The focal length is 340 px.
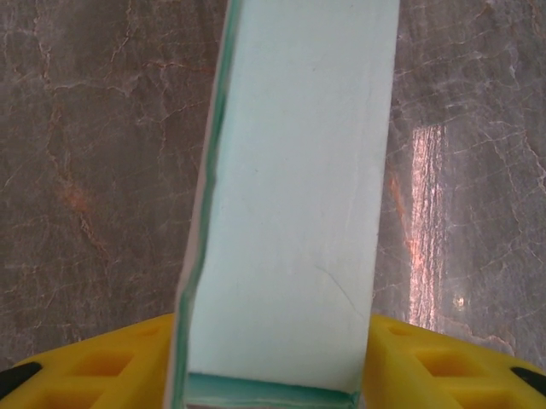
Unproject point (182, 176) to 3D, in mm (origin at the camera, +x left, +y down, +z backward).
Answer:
(45, -15, -176)

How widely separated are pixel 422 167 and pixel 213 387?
16.0cm

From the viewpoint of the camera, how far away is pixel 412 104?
18.7cm

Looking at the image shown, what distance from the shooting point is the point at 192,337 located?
0.222 feet

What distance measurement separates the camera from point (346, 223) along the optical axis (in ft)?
0.239

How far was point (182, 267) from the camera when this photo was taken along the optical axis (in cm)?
17.1

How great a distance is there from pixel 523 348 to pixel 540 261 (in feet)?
0.155

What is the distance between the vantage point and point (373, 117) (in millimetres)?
77

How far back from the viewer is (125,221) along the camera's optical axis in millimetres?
172

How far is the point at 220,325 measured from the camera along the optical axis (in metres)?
0.068

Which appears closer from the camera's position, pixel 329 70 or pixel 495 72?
pixel 329 70

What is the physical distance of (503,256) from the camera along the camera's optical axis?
0.179 metres

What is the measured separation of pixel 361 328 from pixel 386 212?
119 millimetres

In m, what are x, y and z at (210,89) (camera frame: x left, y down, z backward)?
(0.032, -0.063, -0.182)

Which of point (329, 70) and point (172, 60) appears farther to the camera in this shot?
point (172, 60)

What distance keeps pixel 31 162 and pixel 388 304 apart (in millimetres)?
200

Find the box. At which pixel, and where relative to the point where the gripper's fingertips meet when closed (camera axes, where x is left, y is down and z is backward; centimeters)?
[294,196], offset (-0.4, -3.7, 2.1)
